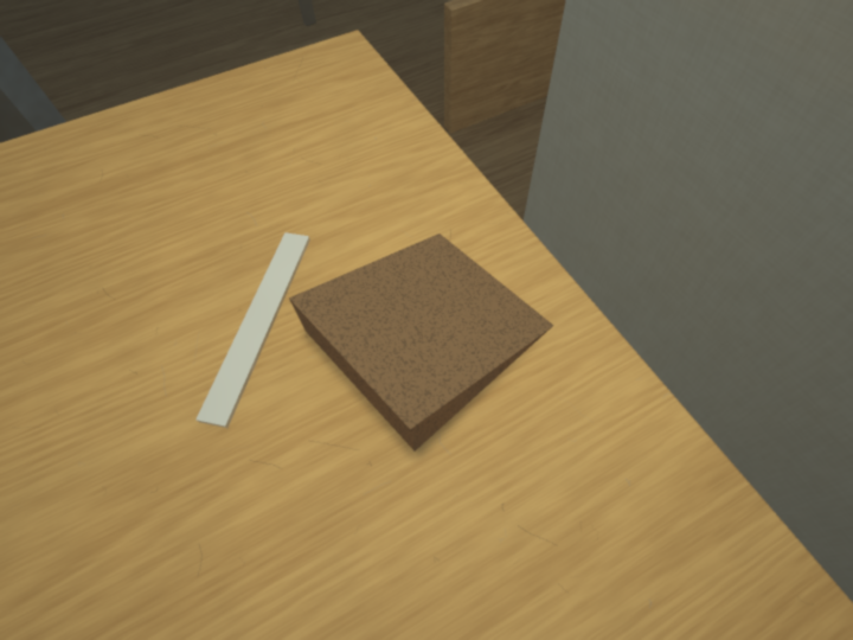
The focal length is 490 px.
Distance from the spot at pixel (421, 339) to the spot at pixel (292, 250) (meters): 0.137
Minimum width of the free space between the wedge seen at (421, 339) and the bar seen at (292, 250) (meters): 0.024
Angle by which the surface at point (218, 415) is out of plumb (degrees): 90
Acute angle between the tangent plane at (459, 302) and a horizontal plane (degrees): 18
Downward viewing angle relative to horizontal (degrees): 59
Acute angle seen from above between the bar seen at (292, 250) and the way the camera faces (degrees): 16
